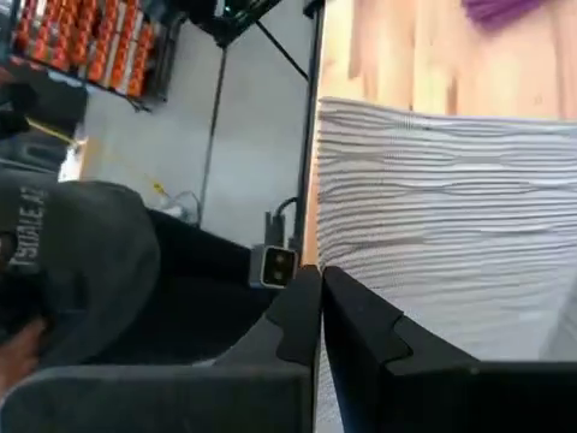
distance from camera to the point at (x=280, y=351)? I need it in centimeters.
6.0 cm

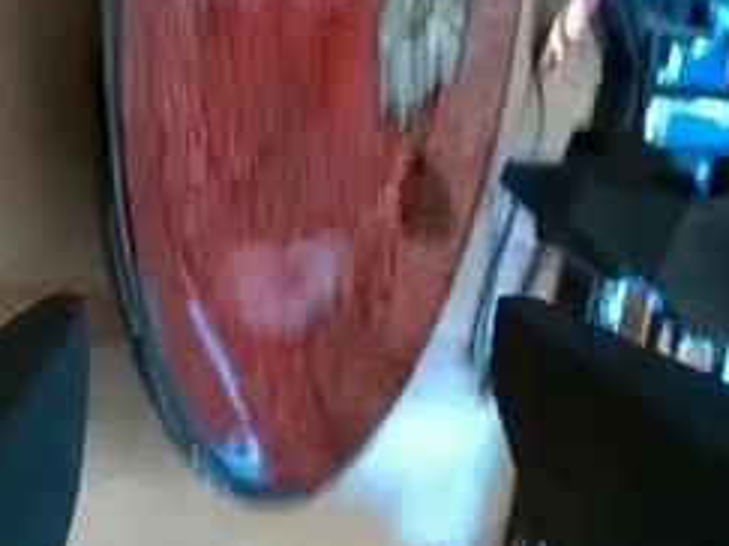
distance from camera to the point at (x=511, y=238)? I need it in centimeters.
45.6 cm

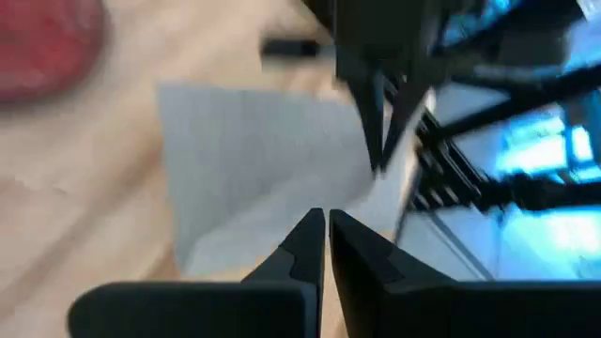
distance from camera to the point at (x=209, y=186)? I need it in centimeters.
39.0 cm

